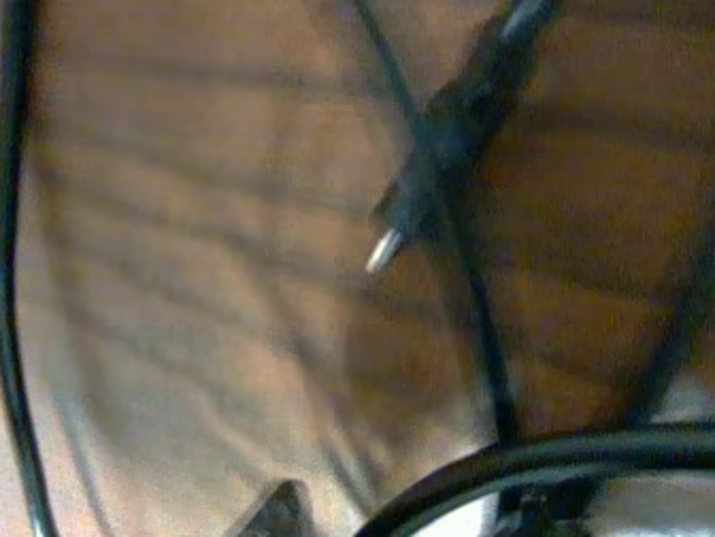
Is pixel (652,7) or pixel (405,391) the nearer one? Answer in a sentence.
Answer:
Depth-wise, of pixel (652,7) and pixel (405,391), the nearer is pixel (652,7).
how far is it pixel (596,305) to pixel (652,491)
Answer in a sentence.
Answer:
distance from pixel (596,305) to pixel (652,491) is roughly 25 mm
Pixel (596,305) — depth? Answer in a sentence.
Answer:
Measured from the camera, pixel (596,305) is 80 mm away.
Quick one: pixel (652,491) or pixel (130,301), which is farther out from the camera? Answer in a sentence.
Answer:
Of the pair pixel (130,301) and pixel (652,491), the one farther out is pixel (130,301).
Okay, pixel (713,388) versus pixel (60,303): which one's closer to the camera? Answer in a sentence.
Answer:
Looking at pixel (713,388) and pixel (60,303), what sits nearer the lens is pixel (713,388).
